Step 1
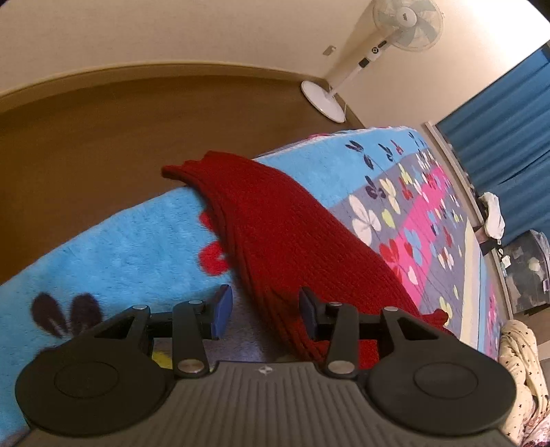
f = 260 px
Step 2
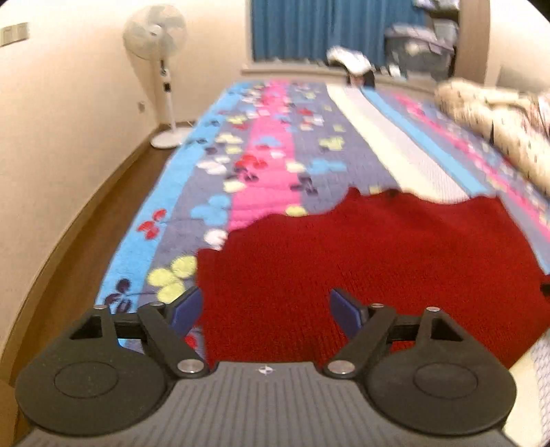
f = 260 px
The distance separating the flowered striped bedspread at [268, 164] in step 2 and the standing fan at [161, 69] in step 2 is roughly 63 in.
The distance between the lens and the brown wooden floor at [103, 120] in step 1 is 26 in.
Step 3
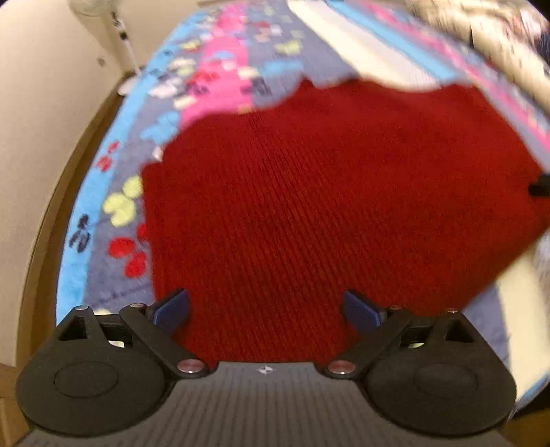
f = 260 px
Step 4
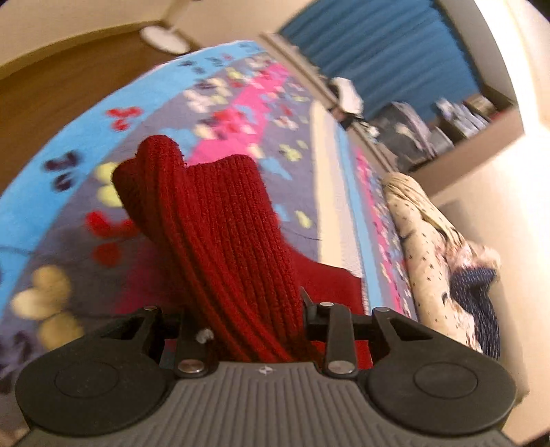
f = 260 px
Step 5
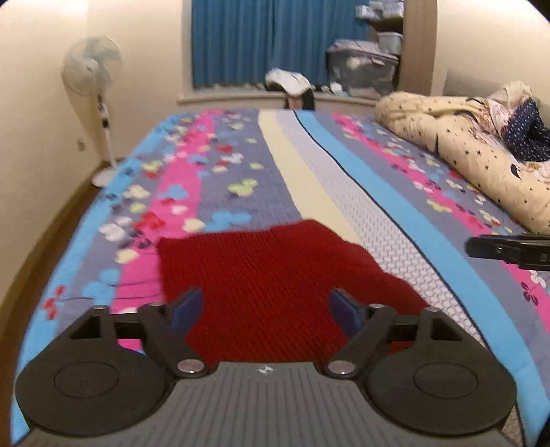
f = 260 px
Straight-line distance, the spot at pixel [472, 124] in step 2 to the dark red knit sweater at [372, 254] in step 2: 48 in.
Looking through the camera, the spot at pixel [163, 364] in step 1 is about 5 in away.
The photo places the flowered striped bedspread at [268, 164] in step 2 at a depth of 20 in.
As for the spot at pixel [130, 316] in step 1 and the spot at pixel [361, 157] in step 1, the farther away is the spot at pixel [361, 157] in step 1.
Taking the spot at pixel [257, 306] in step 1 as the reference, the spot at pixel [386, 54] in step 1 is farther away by 45 in.
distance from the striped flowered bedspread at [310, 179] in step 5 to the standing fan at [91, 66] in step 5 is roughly 62 in
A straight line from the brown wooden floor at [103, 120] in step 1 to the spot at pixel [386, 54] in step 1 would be 68 in long.
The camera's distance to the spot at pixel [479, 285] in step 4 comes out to 44 in.
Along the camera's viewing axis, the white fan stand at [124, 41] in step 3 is 48 in out.
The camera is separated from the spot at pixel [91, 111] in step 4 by 11 in.
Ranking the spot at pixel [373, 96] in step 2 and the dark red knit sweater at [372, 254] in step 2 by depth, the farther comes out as the spot at pixel [373, 96] in step 2.
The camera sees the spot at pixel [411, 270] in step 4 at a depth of 43 in.
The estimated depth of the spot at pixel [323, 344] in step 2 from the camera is 8 in.
